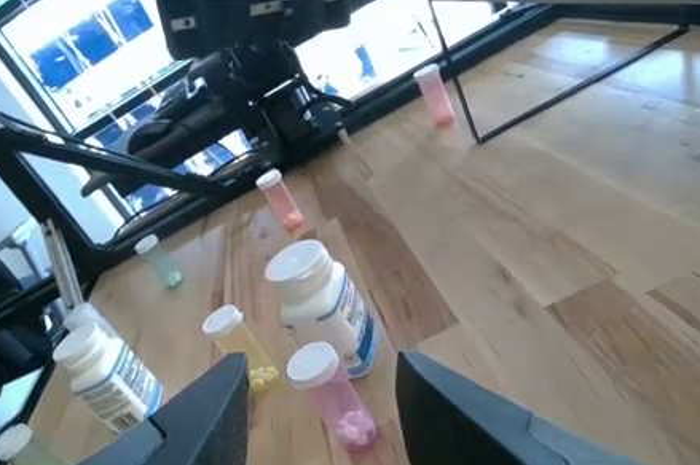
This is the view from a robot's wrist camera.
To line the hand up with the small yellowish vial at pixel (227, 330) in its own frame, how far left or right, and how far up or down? left 1.8 in / down 3.5 in
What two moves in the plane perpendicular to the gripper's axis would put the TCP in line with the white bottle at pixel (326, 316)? right 0.5 in / down 2.4 in
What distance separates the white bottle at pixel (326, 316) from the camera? 11.4 in
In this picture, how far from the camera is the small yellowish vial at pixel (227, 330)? 13.2 in
